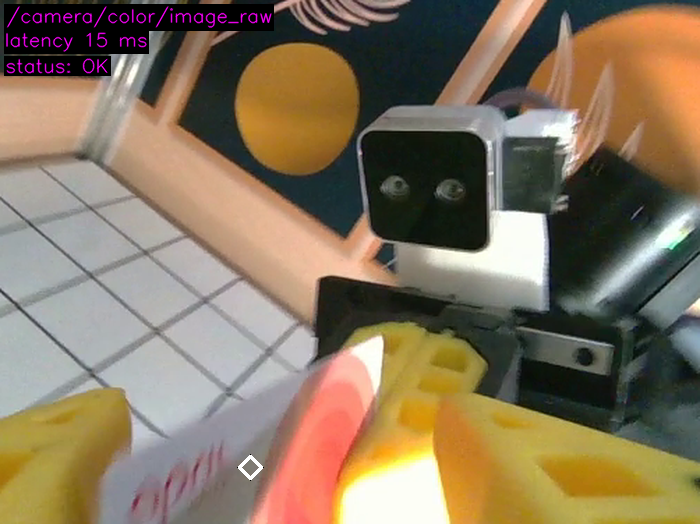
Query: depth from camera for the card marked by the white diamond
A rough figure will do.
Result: The distance between the lens and the card marked by the white diamond is 92 mm.
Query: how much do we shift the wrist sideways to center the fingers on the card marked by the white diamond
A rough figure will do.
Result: To be in line with the card marked by the white diamond, the fingertips should slide 5 mm left.
